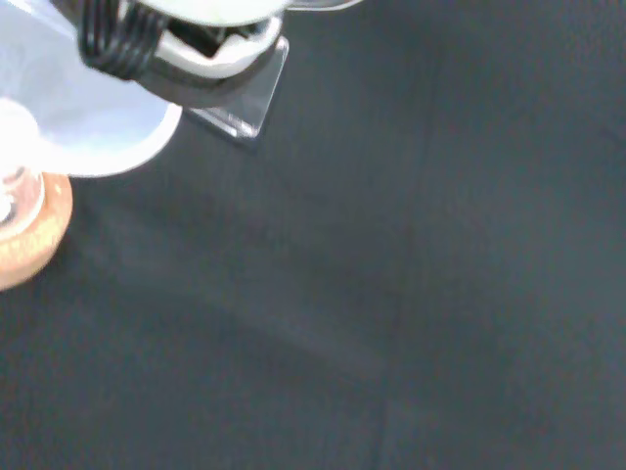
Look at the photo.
- Range to the surface at 546,428?
[a] 18.6 inches [b] 34.8 inches [c] 9.9 inches
- a
- Guess how far the surface at 323,438 is from the lens.
[a] 14.4 inches [b] 9.4 inches [c] 6.1 inches
- a
- distance from camera to the surface at 31,298?
[a] 5.5 inches [b] 12.1 inches [c] 8.2 inches [d] 3.7 inches
- b
- What distance separates the surface at 46,147 from the camera?
[a] 7.9 inches [b] 13.8 inches
- a
